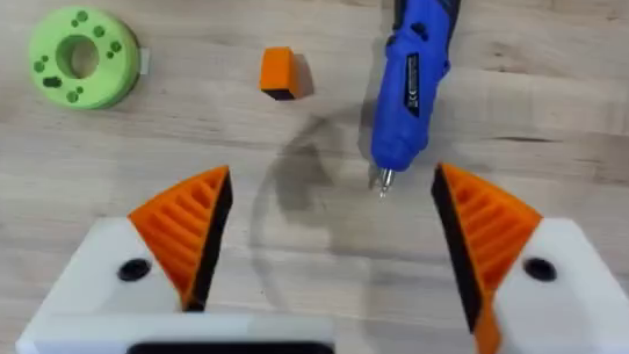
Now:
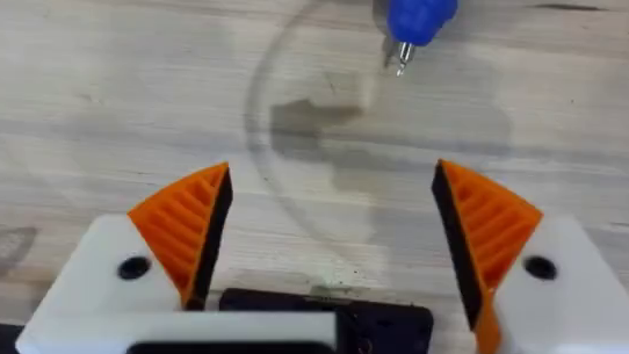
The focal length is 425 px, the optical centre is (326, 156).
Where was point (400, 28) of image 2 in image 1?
[382, 155]
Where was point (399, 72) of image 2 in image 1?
[382, 194]
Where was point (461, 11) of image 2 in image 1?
[431, 141]
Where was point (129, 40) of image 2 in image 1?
[147, 166]
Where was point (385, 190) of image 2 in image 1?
[375, 303]
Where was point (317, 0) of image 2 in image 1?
[311, 134]
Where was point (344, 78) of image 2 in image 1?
[334, 198]
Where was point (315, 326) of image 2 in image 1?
on the gripper
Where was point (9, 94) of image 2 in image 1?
[32, 213]
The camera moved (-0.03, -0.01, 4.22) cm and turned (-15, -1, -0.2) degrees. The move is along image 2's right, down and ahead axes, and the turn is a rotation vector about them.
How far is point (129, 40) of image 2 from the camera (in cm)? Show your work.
Match in image 1: (147, 166)
Lens distortion: small
Corrected for the turn = (147, 166) rotated by (15, 1, 0.2) degrees = (151, 52)
Parallax in x = 151 - 129 = 22 px
Pixels from centre = 151 - 326 = -175 px
Depth = (focal length * move right - pixels from centre * move ahead) / parallax = (425 * (-0.03) - (-175) * 4.22) / 22 = (-12.75 - (-738.5)) / 22 = 725.75 / 22 = 33.0 cm
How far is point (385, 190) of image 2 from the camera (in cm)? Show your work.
Match in image 1: (375, 303)
Lens distortion: small
Corrected for the turn = (375, 303) rotated by (15, 1, 0.2) degrees = (379, 187)
Parallax in x = 379 - 385 = -6 px, too small to triangulate
Estimated depth: about 36.9 cm
